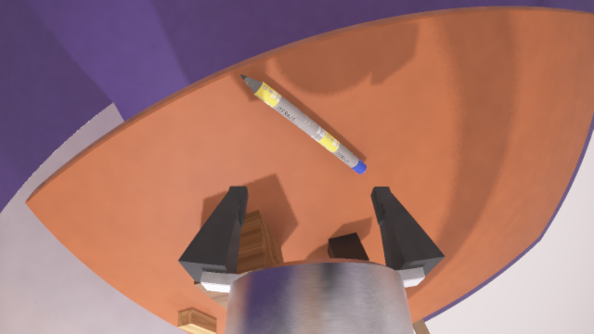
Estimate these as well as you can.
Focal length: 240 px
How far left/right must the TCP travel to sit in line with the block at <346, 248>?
right by 4.5 centimeters
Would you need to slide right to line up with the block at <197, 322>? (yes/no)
no
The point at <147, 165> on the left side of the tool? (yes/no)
yes
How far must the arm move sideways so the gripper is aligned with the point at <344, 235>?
right by 4.5 centimeters
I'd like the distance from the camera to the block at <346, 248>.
24.2 centimeters
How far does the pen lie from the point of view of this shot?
16.5 centimeters
